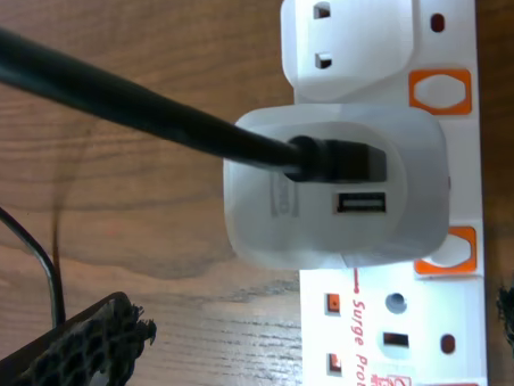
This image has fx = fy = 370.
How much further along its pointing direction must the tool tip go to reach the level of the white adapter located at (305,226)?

Still 17 mm.

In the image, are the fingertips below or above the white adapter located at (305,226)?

In the image, the fingertips are below the white adapter located at (305,226).

